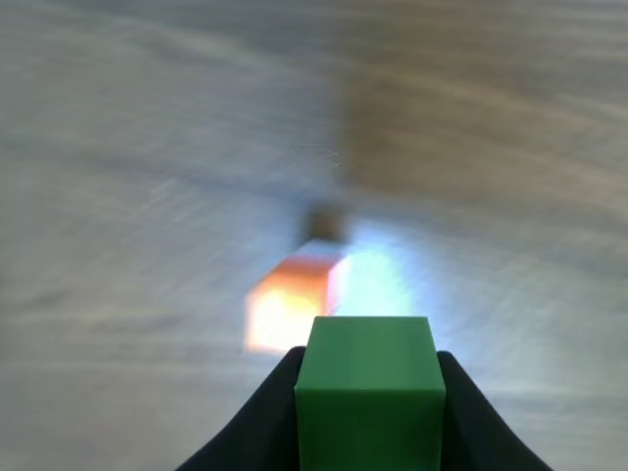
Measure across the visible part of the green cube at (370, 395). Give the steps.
True span ≈ 2.7 cm
Edge pixels: (296, 395), (444, 395)
Apparent span = 444 − 296 = 148 px
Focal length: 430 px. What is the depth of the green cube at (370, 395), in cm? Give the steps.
Depth = focal length × true span ÷ apparent span = 430 × 2.7 ÷ 148 = 7.8 cm
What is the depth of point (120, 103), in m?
0.237
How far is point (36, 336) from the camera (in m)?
0.269
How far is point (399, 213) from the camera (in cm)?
24.0
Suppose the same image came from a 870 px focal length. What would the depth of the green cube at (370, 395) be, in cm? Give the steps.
Depth = focal length × true span ÷ apparent span = 870 × 2.7 ÷ 148 = 15.9 cm
